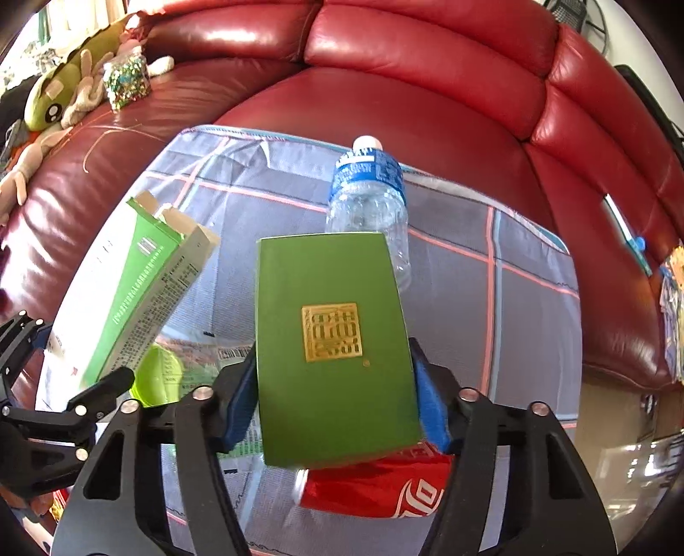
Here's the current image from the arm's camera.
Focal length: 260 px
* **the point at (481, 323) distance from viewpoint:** 0.207 m.
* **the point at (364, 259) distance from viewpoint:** 0.113 m.
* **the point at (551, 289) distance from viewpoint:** 0.229 m.
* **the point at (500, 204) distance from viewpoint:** 0.262 m.
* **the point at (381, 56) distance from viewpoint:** 0.492 m.
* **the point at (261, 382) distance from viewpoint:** 0.091 m.
